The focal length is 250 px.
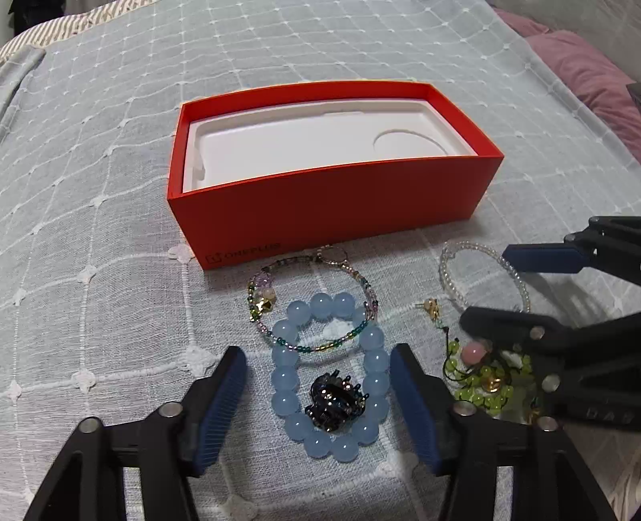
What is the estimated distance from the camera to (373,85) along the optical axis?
0.573 ft

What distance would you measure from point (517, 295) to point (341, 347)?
0.12 m

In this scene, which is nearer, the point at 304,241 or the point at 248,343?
the point at 248,343

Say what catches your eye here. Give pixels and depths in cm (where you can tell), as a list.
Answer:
- blue bead bracelet (329, 371)
- red box (321, 209): 14.0 cm

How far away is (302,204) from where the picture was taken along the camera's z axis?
0.13 metres

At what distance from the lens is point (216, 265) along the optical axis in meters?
0.15

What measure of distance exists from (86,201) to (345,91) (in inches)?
8.73

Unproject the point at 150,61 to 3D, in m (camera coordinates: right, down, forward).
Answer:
(-0.333, -0.406, 0.390)

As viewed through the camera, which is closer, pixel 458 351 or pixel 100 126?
pixel 458 351

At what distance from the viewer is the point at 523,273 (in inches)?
6.28

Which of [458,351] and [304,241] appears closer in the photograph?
[458,351]

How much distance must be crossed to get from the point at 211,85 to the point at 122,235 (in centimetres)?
23.3

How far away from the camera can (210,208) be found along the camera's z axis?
12.0 cm

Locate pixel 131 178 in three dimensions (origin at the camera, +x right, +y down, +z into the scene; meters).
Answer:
(-0.153, -0.074, 0.193)

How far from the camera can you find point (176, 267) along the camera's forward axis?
153 millimetres

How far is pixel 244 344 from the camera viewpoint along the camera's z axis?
5.22 inches

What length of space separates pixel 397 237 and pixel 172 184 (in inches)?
5.06

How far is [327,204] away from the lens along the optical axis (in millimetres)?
138
